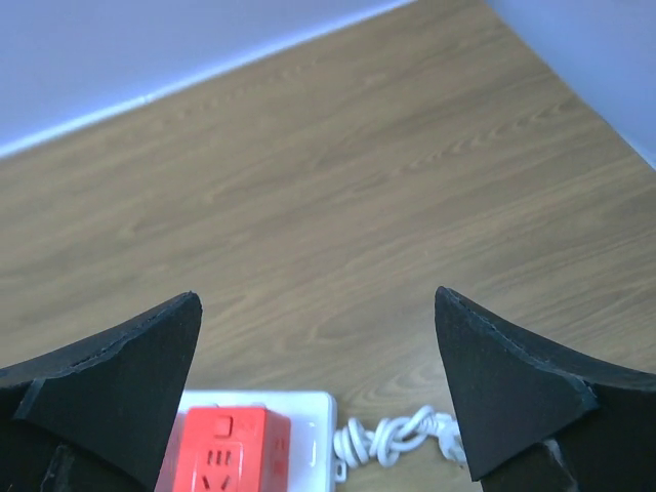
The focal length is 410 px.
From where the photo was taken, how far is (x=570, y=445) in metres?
0.064

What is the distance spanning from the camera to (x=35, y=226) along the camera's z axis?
1.721ft

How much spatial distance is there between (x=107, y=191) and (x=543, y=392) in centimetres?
57.6

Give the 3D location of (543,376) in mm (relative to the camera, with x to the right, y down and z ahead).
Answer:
(39, 23, 73)

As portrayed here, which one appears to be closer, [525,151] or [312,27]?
[525,151]

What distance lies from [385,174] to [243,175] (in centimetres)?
17.4

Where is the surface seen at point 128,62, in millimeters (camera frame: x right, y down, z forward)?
(-292, -271, 582)

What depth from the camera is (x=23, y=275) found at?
0.486m

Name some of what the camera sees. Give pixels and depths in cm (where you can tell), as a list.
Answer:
- cord [395,439]
- red cube [228,451]: 25.9 cm

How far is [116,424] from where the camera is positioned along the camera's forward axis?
3.75 inches

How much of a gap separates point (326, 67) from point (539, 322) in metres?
0.433

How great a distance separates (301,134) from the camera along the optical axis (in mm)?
514

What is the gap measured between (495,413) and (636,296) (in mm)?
335

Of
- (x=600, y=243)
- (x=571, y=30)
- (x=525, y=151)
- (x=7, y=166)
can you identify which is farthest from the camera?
(x=7, y=166)

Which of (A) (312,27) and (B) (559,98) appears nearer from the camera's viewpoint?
(B) (559,98)

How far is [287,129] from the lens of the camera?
0.524 m

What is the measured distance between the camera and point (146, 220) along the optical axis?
19.37 inches

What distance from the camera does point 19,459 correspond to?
0.220ft
